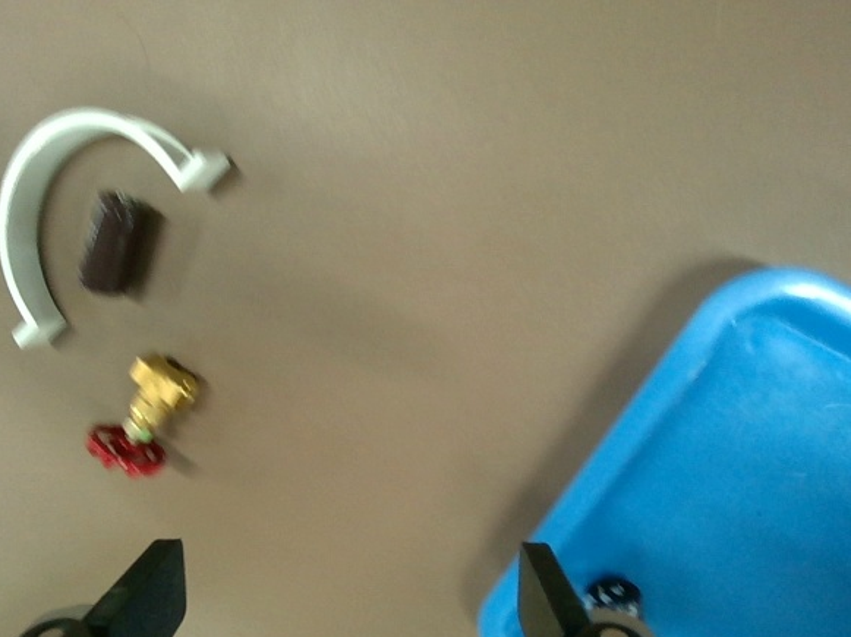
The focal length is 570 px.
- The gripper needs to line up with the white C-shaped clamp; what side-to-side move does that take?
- left: 7.4 inches
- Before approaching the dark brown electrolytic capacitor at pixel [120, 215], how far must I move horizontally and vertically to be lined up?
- left: 6.0 inches, up: 5.2 inches
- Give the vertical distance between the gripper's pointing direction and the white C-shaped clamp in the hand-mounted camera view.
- up: 7.3 inches
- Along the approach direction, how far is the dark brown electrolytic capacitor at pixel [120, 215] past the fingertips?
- approximately 7.5 inches
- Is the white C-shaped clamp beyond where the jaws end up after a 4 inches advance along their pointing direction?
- yep
